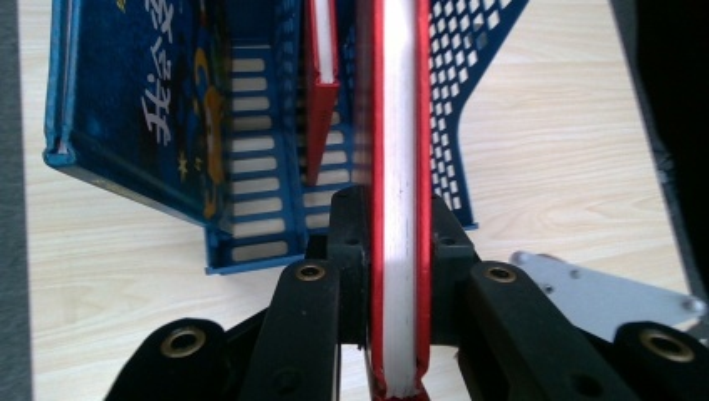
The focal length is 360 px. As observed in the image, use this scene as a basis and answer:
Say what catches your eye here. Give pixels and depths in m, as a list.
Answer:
- white page block [400,209]: 0.084 m
- dark blue book [159,109]: 0.168 m

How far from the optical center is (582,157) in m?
0.513

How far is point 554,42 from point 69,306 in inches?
27.17

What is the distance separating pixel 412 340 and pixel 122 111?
0.416 ft

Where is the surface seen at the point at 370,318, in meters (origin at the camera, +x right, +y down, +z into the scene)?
(0.004, 0.026, 0.081)

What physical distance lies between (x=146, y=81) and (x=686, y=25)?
141.7 cm

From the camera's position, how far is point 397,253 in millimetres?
82

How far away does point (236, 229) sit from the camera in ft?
1.277

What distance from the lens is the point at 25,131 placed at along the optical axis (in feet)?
1.179

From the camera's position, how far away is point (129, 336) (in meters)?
0.350

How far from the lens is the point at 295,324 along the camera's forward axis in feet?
0.199

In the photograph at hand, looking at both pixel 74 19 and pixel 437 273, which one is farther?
pixel 74 19

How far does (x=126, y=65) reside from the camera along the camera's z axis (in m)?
0.134

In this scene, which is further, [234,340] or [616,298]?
[616,298]

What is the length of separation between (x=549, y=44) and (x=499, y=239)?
30.9cm

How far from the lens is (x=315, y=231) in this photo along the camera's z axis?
406 mm

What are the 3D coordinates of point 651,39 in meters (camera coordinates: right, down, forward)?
(0.920, -0.498, 1.113)

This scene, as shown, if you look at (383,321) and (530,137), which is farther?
(530,137)
